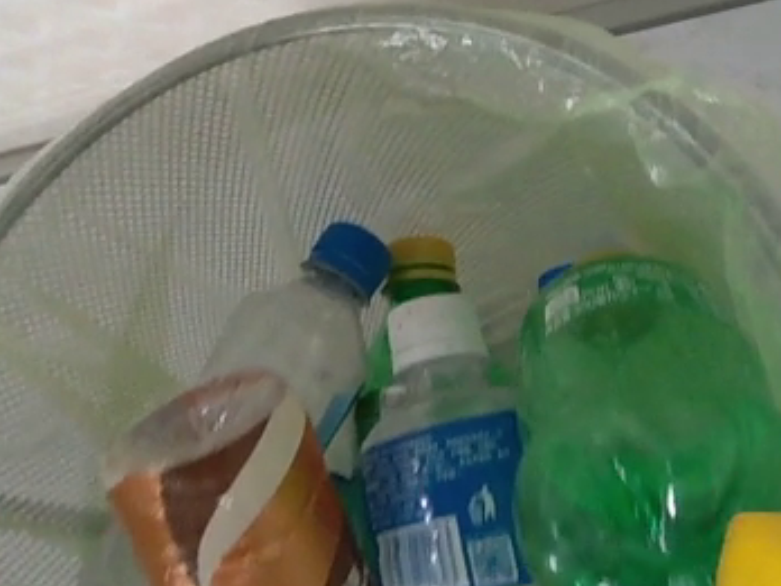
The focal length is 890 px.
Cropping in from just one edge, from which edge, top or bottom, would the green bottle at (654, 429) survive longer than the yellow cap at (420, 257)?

Top

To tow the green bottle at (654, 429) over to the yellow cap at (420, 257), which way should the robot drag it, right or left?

Left

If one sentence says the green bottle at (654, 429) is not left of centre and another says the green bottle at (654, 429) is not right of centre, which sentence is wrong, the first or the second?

The second

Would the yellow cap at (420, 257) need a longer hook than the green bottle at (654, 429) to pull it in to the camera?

Yes

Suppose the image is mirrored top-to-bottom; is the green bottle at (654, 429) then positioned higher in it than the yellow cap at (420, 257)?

Yes

